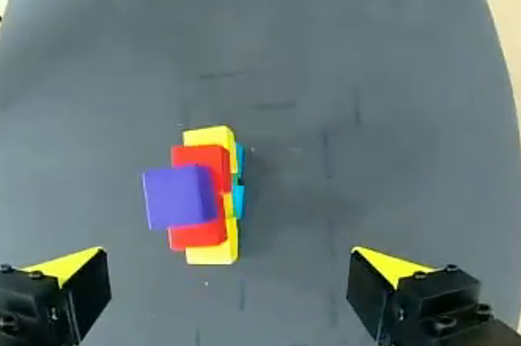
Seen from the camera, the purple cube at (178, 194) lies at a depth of 16 cm.
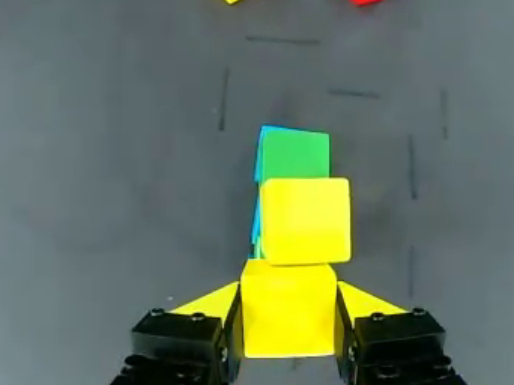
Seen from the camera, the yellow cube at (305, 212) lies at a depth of 11 cm.
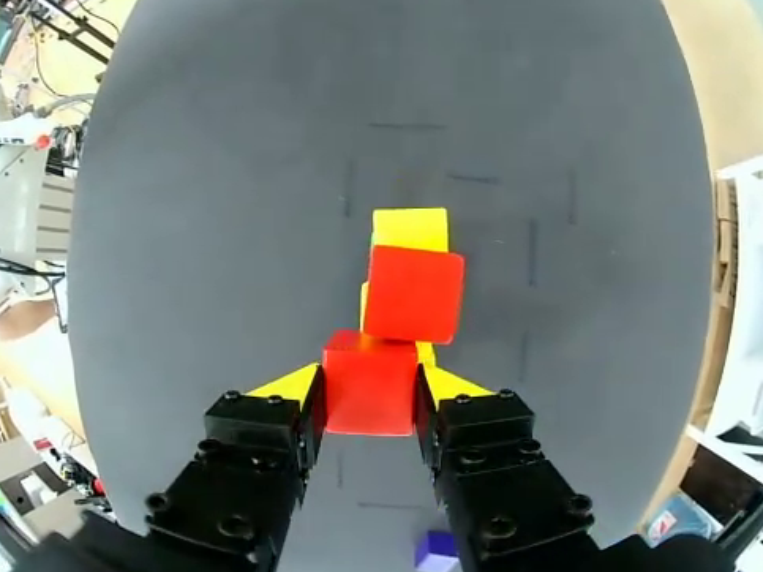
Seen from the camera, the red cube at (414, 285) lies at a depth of 10 cm.
